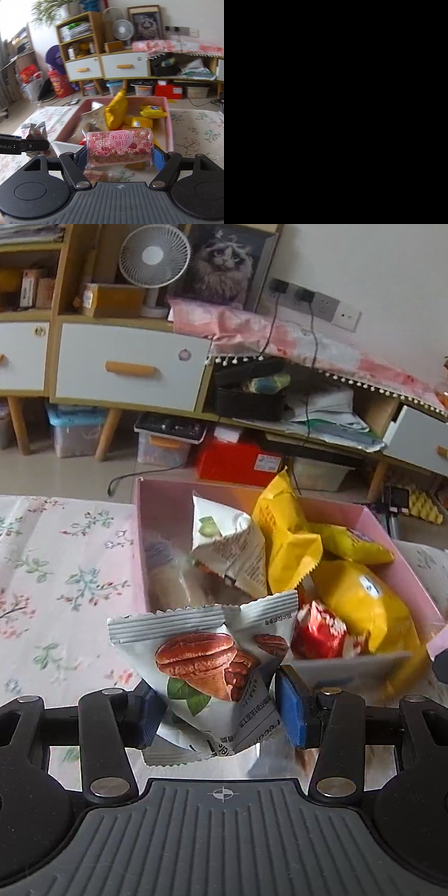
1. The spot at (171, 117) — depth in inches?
13.0 inches
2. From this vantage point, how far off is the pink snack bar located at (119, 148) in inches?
4.8 inches
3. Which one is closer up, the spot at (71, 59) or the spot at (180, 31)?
The spot at (180, 31)
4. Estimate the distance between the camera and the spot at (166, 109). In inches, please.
12.2 inches
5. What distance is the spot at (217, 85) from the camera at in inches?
33.5 inches
